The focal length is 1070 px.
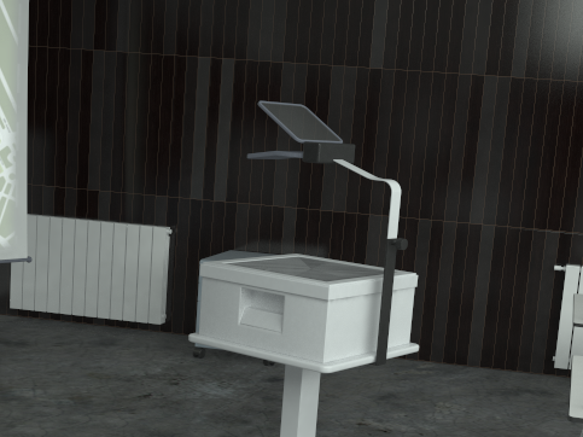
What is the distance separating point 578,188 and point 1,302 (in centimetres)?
382

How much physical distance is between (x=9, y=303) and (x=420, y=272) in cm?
276

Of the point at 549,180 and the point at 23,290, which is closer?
the point at 549,180

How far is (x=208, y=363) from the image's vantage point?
618 cm

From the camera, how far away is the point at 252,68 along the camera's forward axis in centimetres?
666

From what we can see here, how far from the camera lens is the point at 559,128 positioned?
20.3 ft

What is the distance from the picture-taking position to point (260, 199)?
671 cm

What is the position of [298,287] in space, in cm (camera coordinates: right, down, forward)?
(2, 22, 342)

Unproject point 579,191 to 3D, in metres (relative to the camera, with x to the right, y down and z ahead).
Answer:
(1.69, -0.16, 6.18)

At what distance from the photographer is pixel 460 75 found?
249 inches

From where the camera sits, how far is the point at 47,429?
15.7ft

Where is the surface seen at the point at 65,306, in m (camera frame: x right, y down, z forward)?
(-1.45, 0.57, 7.04)

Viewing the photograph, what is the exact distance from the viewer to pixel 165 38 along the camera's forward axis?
6.80 metres

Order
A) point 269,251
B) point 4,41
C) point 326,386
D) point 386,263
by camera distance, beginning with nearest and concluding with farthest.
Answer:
point 386,263 < point 326,386 < point 4,41 < point 269,251

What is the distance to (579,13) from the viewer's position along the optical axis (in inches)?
241

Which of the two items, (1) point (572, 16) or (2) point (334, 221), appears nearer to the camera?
(1) point (572, 16)

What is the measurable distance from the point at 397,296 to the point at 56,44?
4040 mm

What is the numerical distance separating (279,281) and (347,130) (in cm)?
317

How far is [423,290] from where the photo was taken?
6.49 meters

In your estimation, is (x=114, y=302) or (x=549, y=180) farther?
(x=114, y=302)

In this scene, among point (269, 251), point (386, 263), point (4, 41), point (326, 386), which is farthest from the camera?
point (269, 251)

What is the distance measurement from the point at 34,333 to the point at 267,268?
348 cm

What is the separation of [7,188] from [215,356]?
4.99ft
